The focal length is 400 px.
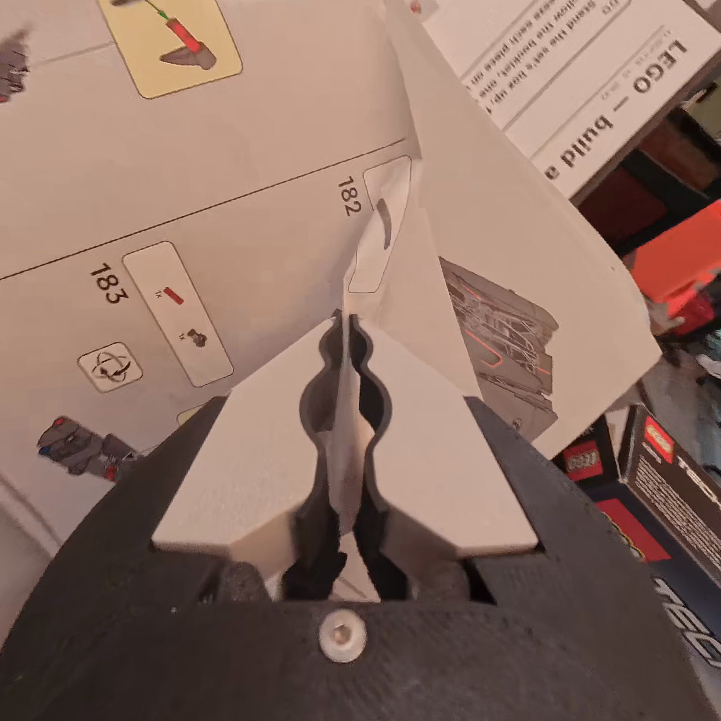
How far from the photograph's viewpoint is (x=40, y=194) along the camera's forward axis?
0.131 m

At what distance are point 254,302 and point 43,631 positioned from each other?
0.120 meters

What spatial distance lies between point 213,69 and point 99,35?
0.038m

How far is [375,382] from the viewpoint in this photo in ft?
0.332

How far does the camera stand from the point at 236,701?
1.72 inches

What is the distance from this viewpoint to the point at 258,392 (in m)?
0.095

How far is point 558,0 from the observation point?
17.6 centimetres

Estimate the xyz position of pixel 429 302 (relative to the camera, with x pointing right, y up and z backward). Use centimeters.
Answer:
(2.8, 2.4, -16.7)

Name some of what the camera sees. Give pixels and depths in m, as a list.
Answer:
- instruction booklet (76, 191): 0.133 m
- black box (717, 548): 0.209 m
- orange block (686, 258): 1.228 m

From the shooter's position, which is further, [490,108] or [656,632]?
[490,108]

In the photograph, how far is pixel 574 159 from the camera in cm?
17.7

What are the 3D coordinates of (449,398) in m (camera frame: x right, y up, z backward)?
(0.020, -0.009, -0.095)

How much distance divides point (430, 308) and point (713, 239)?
1.437 m

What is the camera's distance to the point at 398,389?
0.098m

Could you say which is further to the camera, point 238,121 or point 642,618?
point 238,121

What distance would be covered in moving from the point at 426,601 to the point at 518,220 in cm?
16.2

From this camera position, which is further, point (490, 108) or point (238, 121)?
point (490, 108)

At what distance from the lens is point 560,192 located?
0.575 ft
